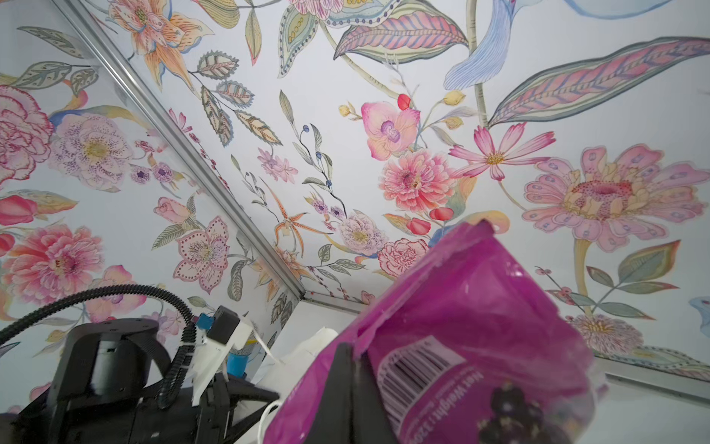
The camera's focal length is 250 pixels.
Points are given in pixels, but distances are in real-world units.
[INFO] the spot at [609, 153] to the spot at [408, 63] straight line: 23 cm.
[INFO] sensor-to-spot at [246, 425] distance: 32 cm.
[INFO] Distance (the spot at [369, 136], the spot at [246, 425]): 40 cm.
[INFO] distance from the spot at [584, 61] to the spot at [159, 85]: 68 cm.
